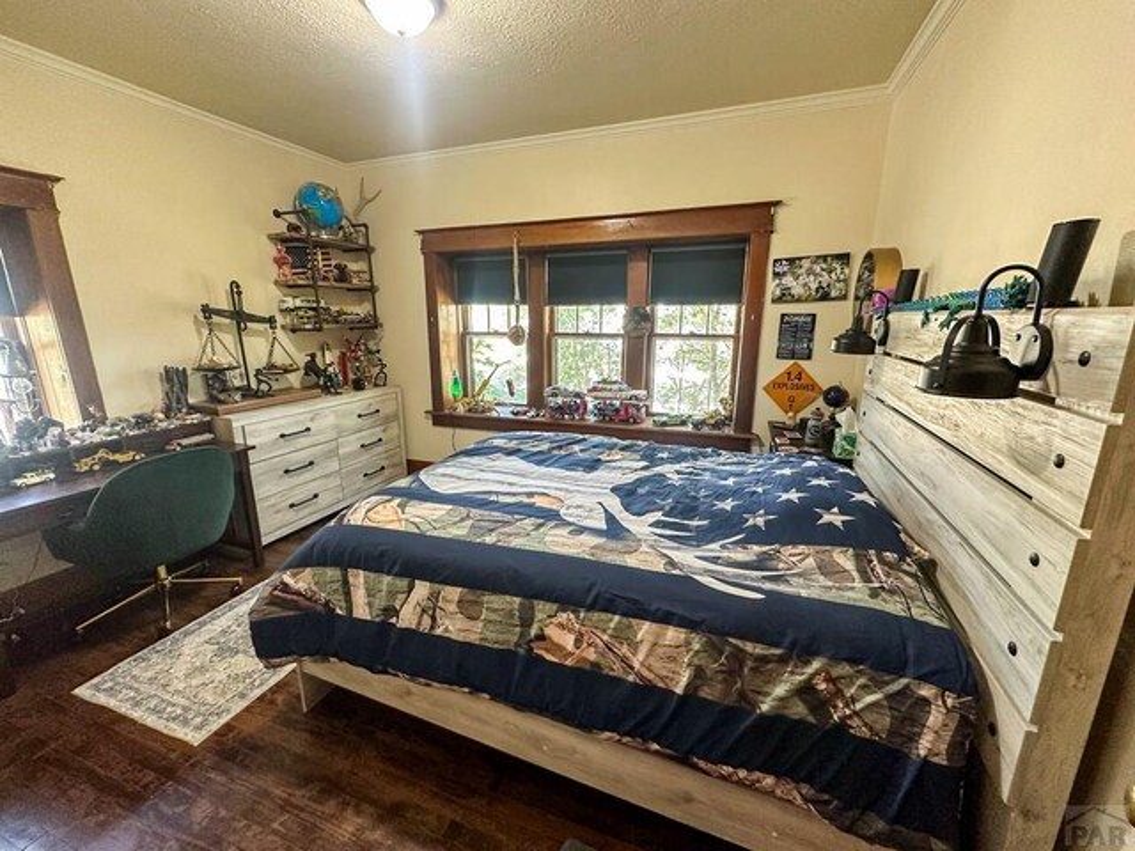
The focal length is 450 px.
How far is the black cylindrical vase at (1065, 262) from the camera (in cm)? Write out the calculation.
Edge pixels: (1080, 218), (1046, 307)
True size ≈ 20.4 cm
Apparent size = √((1080 - 1046)² + (307 - 218)²) = 95 px
Distance from the camera = focal length · true size / apparent size = 450 · 20.4 / 95 = 96.6 cm
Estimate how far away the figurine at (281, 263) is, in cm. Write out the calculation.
Edge pixels: (277, 245), (286, 282)
True size ≈ 27.7 cm
Apparent size = √((286 - 277)² + (282 - 245)²) = 38 px
Distance from the camera = focal length · true size / apparent size = 450 · 27.7 / 38 = 328.0 cm
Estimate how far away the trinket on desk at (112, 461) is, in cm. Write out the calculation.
Edge pixels: (73, 469), (144, 453)
True size ≈ 34.7 cm
Apparent size = √((144 - 73)² + (469 - 453)²) = 73 px
Distance from the camera = focal length · true size / apparent size = 450 · 34.7 / 73 = 213.9 cm
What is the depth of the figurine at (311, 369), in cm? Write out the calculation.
Edge pixels: (313, 352), (313, 385)
True size ≈ 25.5 cm
Apparent size = 385 - 352 = 33 px
Distance from the camera = focal length · true size / apparent size = 450 · 25.5 / 33 = 347.7 cm
